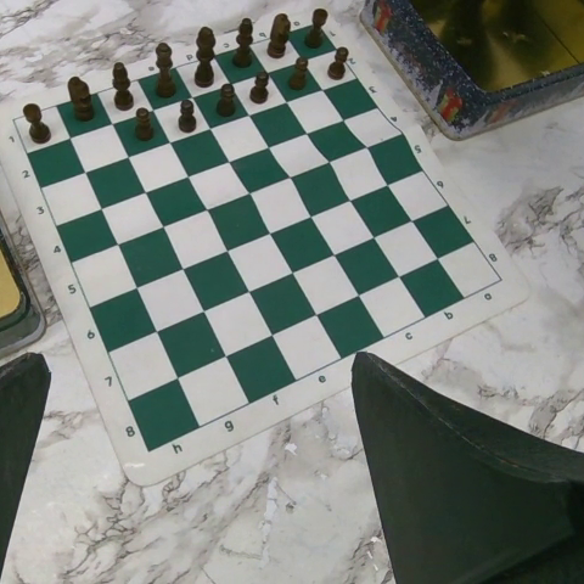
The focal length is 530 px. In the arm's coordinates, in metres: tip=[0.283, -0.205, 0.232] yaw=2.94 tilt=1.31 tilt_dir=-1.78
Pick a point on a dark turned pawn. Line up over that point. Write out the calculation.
Dark turned pawn: pixel (121, 76)
Where the gripper would land: (195, 467)
Error right in the picture ≈ -0.065 m
Error up in the picture ≈ 0.292 m
Picture right, in the arm's axes = (cos(yaw), sin(yaw)) = (cos(2.94), sin(2.94)) = (-0.980, 0.200)
Picture up, in the arm's axes = (-sin(yaw), cos(yaw)) = (-0.200, -0.980)
Move = error right × picture right + error up × picture up = -0.065 × (-0.980, 0.200) + 0.292 × (-0.200, -0.980) = (0.005, -0.299) m
Goal = tip + move = (0.283, -0.205) + (0.005, -0.299) = (0.288, -0.504) m
Distance to move = √(0.005² + (-0.299)²) = 0.299 m
Already lined up (within 0.02 m)? 0.299 ≥ 0.02, so no
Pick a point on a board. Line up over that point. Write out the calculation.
Board: pixel (263, 243)
Where the gripper would land: (195, 467)
Error right in the picture ≈ 0.050 m
Error up in the picture ≈ 0.165 m
Picture right, in the arm's axes = (cos(yaw), sin(yaw)) = (cos(2.94), sin(2.94)) = (-0.980, 0.200)
Picture up, in the arm's axes = (-sin(yaw), cos(yaw)) = (-0.200, -0.980)
Move = error right × picture right + error up × picture up = 0.050 × (-0.980, 0.200) + 0.165 × (-0.200, -0.980) = (-0.082, -0.152) m
Goal = tip + move = (0.283, -0.205) + (-0.082, -0.152) = (0.201, -0.357) m
Distance to move = √((-0.082)² + (-0.152)²) = 0.173 m
Already lined up (within 0.02 m)? 0.173 ≥ 0.02, so no
